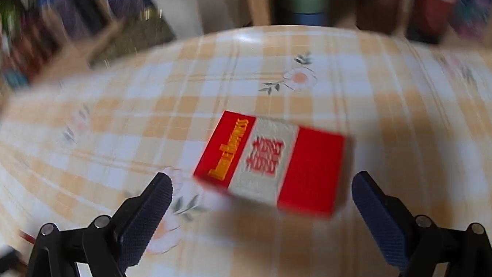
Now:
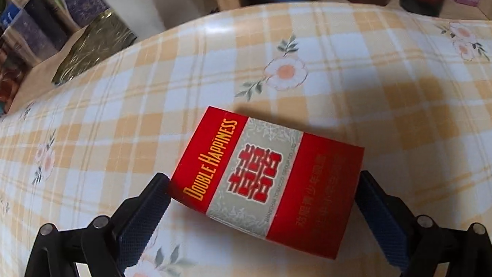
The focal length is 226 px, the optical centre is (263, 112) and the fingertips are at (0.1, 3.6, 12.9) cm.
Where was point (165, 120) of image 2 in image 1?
[200, 102]
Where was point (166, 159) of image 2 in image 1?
[199, 130]
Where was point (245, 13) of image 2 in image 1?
[273, 30]
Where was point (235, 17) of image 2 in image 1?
[265, 32]
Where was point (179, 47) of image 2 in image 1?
[216, 50]
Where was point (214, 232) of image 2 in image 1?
[228, 196]
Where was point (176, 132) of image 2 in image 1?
[209, 112]
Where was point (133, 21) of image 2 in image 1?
[176, 23]
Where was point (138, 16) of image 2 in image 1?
[182, 19]
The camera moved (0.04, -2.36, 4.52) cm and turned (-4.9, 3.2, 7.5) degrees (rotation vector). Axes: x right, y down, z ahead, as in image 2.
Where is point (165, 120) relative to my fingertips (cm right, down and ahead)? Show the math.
Same point in image 1: (200, 102)
Lens distortion: small
Without the rotation = (200, 102) rotated by (4.9, -3.2, -7.5) degrees = (184, 92)
Disparity in y = 92 - 120 = -28 px
Pixels from centre = 92 - 112 = -20 px
Depth = (focal length * move down - pixels from centre * move ahead) / disparity = (226 * (-2.36) - (-20) * 4.52) / (-28) = (-533.36 - (-90.4)) / (-28) = -442.96 / (-28) = 15.8 cm
Right of the camera ≈ -7.3 cm
Down from the camera ≈ 0.6 cm
From the fingertips = (right, down, depth) - fingertips = (-7.3, 0.6, 15.8) - (0.1, 3.6, 12.9) = (-7.4, -3.0, 2.9) cm
If I closed now, would that point be between the fingertips? no
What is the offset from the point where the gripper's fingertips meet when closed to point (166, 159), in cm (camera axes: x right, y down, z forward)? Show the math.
Same point in image 1: (199, 130)
Lens distortion: small
Without the rotation = (199, 130) rotated by (4.9, -3.2, -7.5) degrees = (187, 120)
Disparity in y = 120 - 159 = -39 px
Pixels from centre = 120 - 112 = 8 px
Depth = (focal length * move down - pixels from centre * move ahead) / disparity = (226 * (-2.36) - 8 * 4.52) / (-39) = (-533.36 - 36.16) / (-39) = -569.52 / (-39) = 14.6 cm
Right of the camera ≈ -6.8 cm
Down from the camera ≈ 3.3 cm
From the fingertips = (right, down, depth) - fingertips = (-6.8, 3.3, 14.6) - (0.1, 3.6, 12.9) = (-6.9, -0.3, 1.7) cm
If I closed now, would that point be between the fingertips? no
